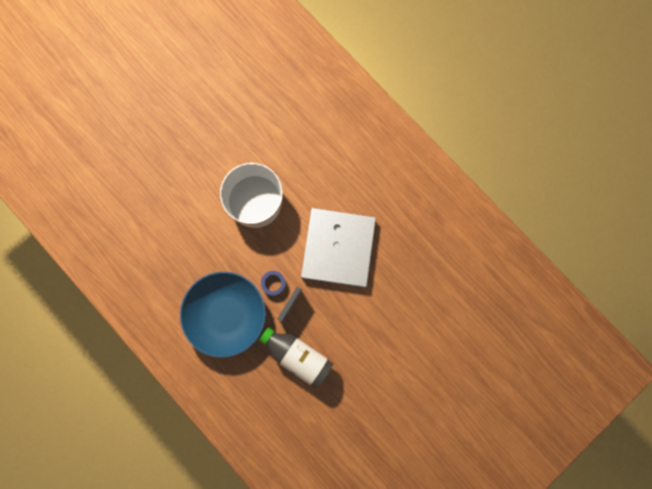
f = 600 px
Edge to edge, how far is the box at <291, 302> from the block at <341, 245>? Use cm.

2.1

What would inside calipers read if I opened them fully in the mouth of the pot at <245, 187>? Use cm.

11.3

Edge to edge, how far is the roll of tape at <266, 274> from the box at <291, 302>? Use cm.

2.2

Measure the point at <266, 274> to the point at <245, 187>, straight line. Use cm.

18.1

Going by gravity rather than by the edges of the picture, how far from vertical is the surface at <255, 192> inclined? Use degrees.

90

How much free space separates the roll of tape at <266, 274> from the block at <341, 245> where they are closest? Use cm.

3.1

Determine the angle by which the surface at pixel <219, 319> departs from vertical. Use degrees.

90

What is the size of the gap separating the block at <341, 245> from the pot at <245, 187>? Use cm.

5.9

